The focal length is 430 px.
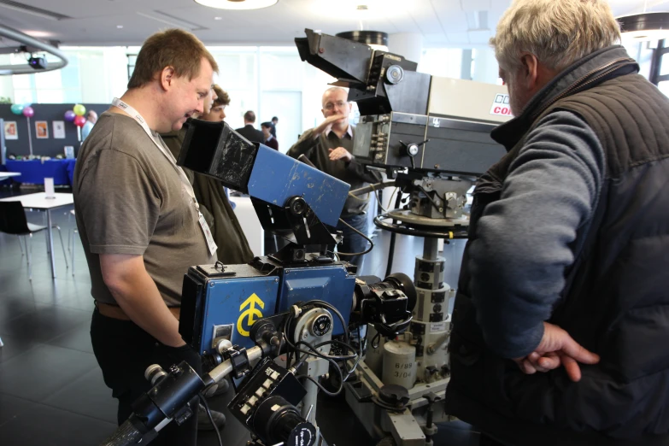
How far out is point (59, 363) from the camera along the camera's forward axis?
2.54 metres

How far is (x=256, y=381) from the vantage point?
71 cm

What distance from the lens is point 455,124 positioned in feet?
5.39

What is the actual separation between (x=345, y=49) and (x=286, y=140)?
9.46 metres

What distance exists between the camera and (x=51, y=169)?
852cm

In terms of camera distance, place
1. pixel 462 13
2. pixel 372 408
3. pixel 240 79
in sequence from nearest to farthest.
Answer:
pixel 372 408, pixel 462 13, pixel 240 79

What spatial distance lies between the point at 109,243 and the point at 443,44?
26.4 feet

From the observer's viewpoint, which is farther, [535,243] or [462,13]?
[462,13]

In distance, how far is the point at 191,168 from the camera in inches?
31.9

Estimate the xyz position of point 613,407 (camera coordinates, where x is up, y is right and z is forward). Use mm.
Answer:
(-326, 491, 766)

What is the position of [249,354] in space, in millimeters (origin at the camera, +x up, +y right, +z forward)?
(-215, -139, 714)

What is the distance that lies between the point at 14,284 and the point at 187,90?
3578mm

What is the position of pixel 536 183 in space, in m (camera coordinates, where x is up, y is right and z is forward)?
(0.06, 0.31, 0.68)

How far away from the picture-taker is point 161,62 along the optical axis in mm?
1145

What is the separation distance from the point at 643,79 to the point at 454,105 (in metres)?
0.86

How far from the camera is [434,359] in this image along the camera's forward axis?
1.89 m

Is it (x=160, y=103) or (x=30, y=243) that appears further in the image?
(x=30, y=243)

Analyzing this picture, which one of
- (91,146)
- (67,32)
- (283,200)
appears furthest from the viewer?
(67,32)

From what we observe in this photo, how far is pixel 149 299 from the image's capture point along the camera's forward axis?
1046 mm

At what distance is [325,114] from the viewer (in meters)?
2.70

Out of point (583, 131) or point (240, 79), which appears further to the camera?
point (240, 79)

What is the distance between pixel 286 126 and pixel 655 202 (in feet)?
33.9

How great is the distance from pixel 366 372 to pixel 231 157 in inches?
57.3
